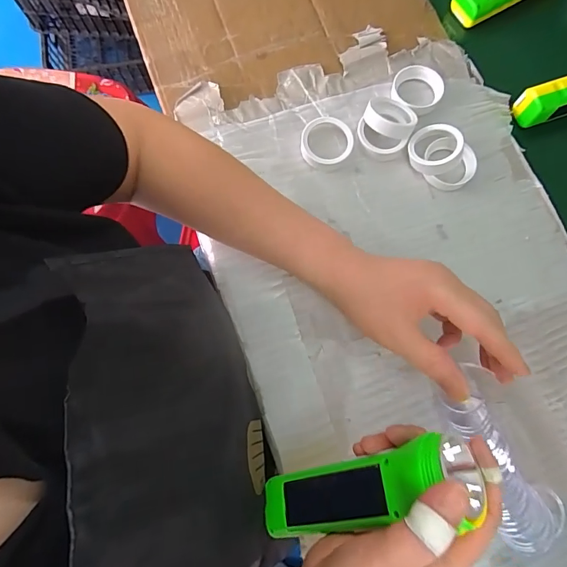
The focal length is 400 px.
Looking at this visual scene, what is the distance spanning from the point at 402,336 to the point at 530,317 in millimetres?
169

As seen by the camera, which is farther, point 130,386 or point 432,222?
point 432,222

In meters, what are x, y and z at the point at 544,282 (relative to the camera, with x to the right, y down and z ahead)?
(0.244, -0.001, 0.362)

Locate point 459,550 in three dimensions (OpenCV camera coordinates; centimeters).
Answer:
(9.9, 14.9, 22.7)

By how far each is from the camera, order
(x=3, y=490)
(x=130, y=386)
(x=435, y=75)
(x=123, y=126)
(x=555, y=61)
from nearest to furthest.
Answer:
(x=3, y=490) < (x=130, y=386) < (x=123, y=126) < (x=435, y=75) < (x=555, y=61)

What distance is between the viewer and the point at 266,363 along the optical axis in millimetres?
364

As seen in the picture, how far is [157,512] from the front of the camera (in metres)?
0.194

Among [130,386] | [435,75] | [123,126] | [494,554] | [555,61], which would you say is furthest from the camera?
[555,61]

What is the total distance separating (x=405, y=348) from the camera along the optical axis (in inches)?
10.65

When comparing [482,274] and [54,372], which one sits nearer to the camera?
[54,372]

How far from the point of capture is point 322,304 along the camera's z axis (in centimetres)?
37.6

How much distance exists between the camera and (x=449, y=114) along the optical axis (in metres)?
0.396

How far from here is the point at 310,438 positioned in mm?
345

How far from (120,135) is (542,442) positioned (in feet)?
1.372

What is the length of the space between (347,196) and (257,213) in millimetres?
122

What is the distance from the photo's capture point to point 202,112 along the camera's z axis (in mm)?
409

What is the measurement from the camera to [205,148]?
0.314m

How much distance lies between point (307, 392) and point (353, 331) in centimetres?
6.8

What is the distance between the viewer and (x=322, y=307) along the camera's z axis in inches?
14.76

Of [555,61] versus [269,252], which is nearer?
[269,252]

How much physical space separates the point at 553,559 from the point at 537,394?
12.8 centimetres

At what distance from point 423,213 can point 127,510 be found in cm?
33.3

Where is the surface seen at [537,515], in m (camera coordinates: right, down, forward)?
(0.202, 0.183, 0.316)
